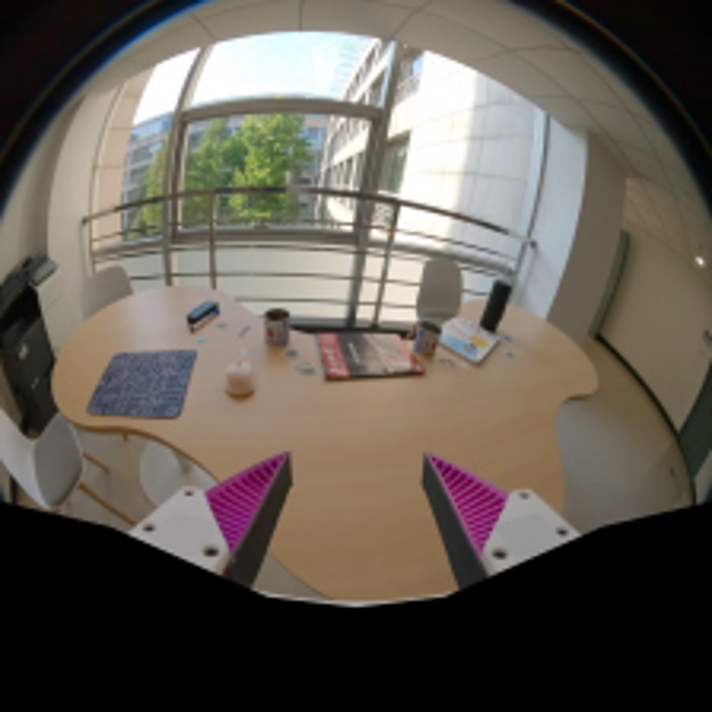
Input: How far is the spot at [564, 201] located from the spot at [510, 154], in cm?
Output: 78
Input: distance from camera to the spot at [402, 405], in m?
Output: 0.64
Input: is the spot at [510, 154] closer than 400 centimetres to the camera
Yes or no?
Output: yes
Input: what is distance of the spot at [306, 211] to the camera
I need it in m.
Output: 1.78
